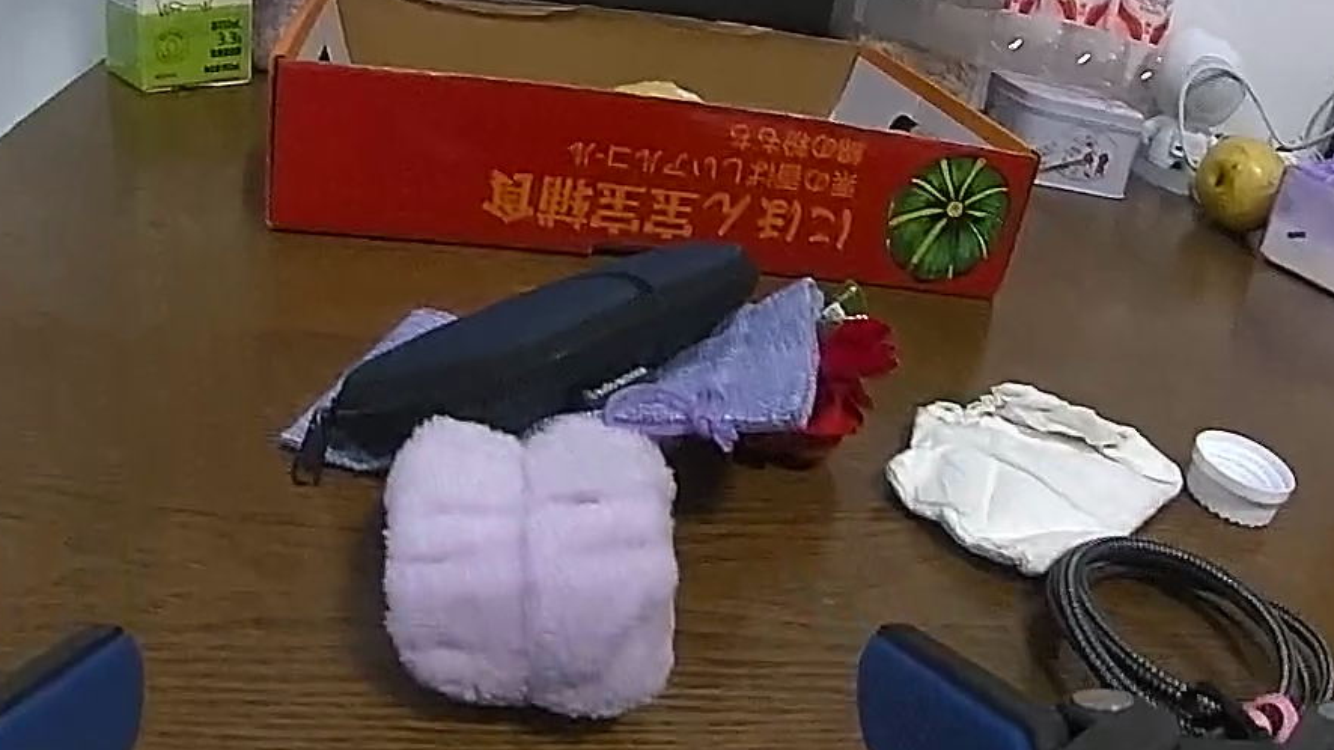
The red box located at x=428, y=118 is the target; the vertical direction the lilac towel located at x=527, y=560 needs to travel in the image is up.
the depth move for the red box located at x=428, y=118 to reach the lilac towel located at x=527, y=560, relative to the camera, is closer
